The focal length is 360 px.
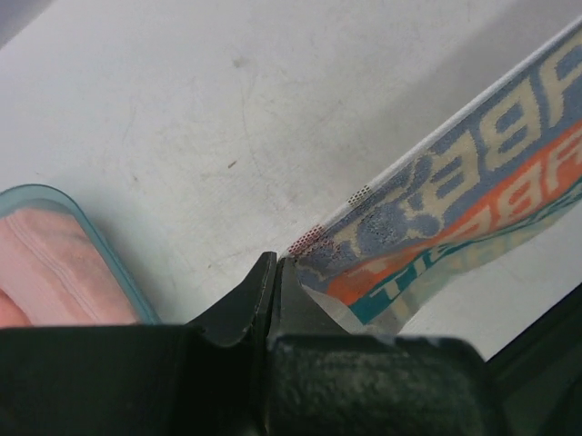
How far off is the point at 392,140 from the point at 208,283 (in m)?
0.268

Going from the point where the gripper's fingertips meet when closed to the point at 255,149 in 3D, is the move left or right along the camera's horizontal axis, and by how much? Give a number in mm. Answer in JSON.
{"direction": "left", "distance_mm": 34}

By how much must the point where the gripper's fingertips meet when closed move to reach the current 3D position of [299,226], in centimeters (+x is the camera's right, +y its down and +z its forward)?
(1.7, -1.2, 25.9)

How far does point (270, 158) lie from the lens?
0.422 meters

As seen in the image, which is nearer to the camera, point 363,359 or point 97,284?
point 363,359

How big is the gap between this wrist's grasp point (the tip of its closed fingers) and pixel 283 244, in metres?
0.259

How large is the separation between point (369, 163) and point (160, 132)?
259 millimetres

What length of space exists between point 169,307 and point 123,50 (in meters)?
0.338

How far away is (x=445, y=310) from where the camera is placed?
1.244 feet

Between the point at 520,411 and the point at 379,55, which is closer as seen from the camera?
the point at 520,411

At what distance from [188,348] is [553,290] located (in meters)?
0.440

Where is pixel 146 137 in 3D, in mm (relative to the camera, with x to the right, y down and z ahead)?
(-178, -106, 446)

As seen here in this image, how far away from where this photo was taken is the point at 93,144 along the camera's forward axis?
0.455 m

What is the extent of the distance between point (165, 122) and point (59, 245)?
0.615ft

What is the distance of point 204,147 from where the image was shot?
17.09 inches

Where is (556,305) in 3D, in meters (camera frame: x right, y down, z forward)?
(0.277, 0.086, 0.365)

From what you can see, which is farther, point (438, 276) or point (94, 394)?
point (438, 276)

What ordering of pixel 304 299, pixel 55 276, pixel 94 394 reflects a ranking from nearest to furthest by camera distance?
pixel 94 394, pixel 304 299, pixel 55 276

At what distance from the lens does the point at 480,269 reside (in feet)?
1.243

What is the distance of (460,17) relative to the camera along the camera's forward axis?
0.410 meters

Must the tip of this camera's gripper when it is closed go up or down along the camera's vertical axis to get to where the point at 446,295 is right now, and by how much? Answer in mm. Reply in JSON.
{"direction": "down", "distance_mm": 62}

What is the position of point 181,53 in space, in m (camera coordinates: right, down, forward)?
(-0.137, -0.216, 0.452)

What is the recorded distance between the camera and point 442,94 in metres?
0.404

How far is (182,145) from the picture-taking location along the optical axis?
43.8cm

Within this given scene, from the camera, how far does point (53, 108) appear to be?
46.9 centimetres

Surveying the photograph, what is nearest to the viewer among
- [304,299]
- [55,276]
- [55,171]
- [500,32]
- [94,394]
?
[94,394]

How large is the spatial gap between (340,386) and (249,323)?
0.051m
